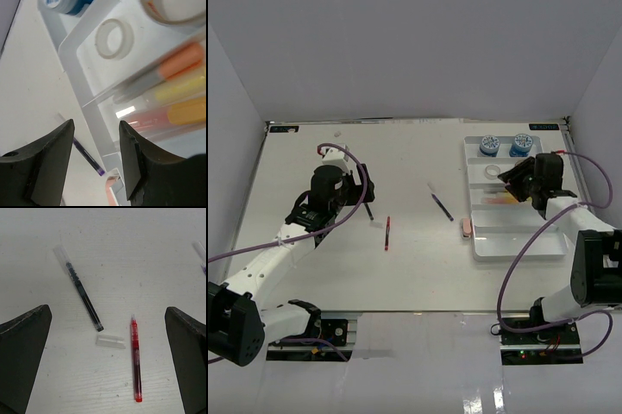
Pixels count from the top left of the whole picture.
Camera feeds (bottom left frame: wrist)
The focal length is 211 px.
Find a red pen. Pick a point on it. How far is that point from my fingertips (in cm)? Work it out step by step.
Where the fingertips would meet: pixel (106, 311), depth ≈ 14.9 cm
Red pen: pixel (136, 360), depth ≈ 30.9 cm
Forward = object depth - fingertip depth = 30.9 - 14.9 = 16.0 cm
Right of the fingertips ≈ 3.8 cm
Down from the fingertips ≈ 9.0 cm
Straight-line distance = sqrt(forward^2 + right^2 + down^2) = sqrt(16.0^2 + 3.8^2 + 9.0^2) = 18.7 cm
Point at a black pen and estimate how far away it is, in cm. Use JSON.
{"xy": [82, 296], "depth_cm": 31.1}
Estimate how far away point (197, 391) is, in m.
0.092
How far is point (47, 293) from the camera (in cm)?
30.6
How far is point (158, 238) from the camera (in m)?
0.366
